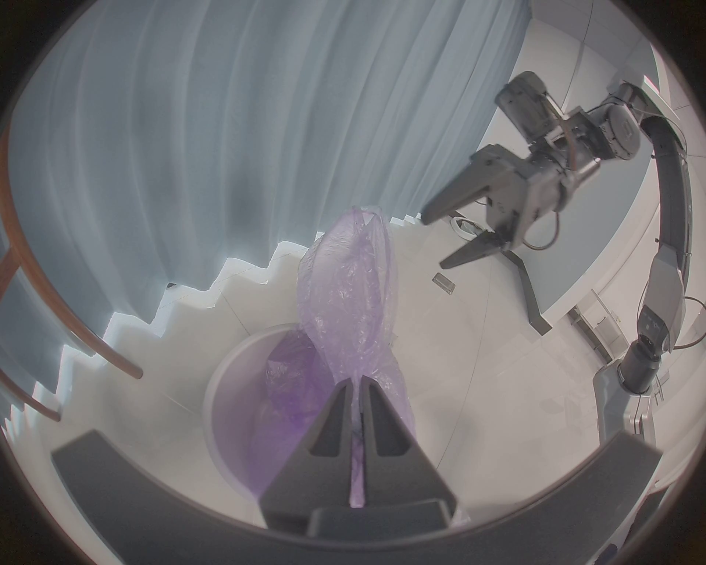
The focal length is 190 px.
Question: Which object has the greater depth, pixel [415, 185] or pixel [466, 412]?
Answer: Pixel [415, 185]

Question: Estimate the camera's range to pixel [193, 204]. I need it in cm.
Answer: Approx. 31 cm

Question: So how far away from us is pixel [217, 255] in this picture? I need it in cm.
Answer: Approx. 47 cm

